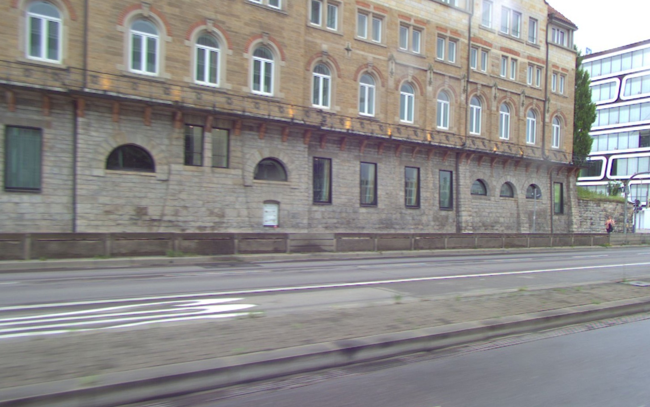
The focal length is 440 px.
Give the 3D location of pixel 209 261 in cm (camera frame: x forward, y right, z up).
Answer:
(1515, -395, -190)

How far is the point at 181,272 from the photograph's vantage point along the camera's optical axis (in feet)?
38.5

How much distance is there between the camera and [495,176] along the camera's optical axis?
29.3 meters

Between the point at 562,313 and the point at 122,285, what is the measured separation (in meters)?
8.69

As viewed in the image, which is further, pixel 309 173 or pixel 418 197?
pixel 418 197

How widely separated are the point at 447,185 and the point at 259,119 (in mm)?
13042

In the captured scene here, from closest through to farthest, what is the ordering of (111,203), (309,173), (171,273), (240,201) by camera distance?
(171,273), (111,203), (240,201), (309,173)

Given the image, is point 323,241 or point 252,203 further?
point 252,203

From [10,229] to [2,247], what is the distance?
3.73 m

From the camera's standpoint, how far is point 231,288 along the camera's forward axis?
9307 mm

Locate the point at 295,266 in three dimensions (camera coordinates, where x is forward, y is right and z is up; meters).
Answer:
(13.63, -0.91, -1.87)

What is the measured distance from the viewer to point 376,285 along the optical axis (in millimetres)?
9953

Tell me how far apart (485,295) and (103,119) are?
1579 cm

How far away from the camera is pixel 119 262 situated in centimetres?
1408

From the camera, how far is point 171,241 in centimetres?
1538

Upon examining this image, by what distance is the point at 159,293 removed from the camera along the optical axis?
8657 mm

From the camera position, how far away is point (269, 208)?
20888 mm

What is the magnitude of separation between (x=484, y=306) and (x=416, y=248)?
45.4 ft

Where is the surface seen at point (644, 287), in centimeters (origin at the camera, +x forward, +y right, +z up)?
(888, 665, -167)

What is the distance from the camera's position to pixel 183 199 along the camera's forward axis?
61.2 feet

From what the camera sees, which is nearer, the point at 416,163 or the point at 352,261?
the point at 352,261

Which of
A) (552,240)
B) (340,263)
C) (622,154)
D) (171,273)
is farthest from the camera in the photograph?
(622,154)

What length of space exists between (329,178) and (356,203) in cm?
207
